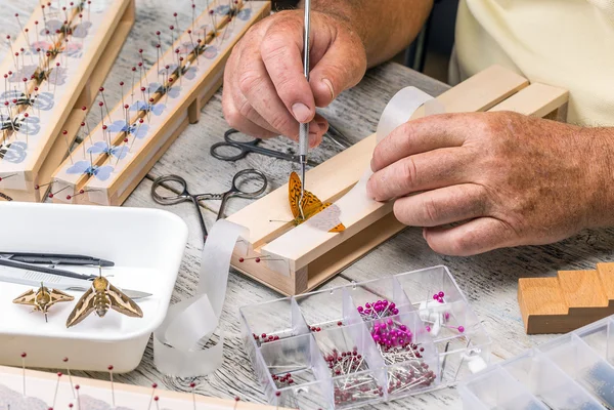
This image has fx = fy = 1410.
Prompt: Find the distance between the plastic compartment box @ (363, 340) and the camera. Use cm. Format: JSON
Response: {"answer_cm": 96.1}

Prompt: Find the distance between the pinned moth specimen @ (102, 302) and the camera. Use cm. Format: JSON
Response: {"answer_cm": 92.7}

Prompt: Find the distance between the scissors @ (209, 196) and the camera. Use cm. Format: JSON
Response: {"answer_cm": 109.3}

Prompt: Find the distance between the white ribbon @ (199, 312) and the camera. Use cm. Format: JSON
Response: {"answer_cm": 95.9}

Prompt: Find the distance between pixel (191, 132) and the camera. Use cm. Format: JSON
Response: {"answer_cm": 118.1}

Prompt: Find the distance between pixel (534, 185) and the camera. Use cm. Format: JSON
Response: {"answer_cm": 102.7}

